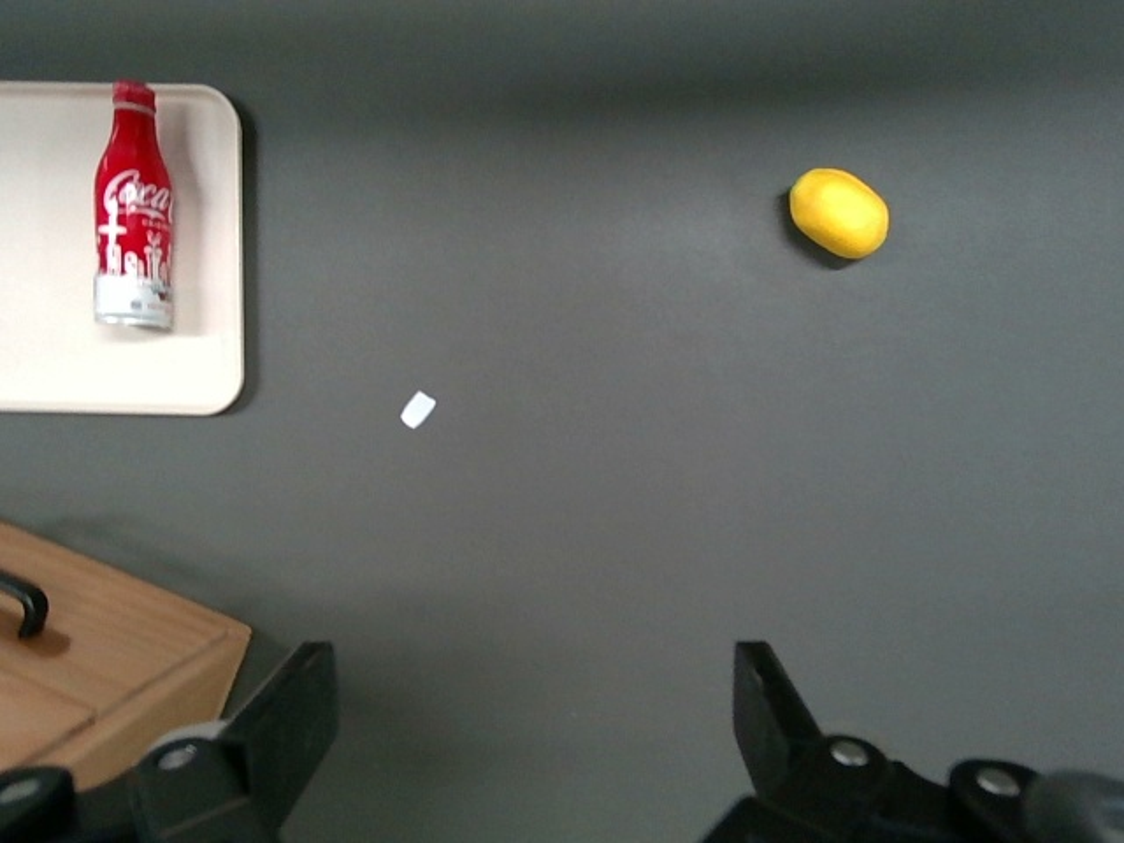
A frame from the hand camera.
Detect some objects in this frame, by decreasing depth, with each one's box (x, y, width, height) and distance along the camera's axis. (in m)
1. white tray: [0, 83, 244, 331], 0.567 m
2. small white eraser: [400, 392, 36, 37], 0.565 m
3. red coca-cola bottle: [95, 81, 79, 249], 0.517 m
4. yellow lemon: [789, 169, 100, 91], 0.499 m
5. wooden box: [0, 523, 251, 266], 0.460 m

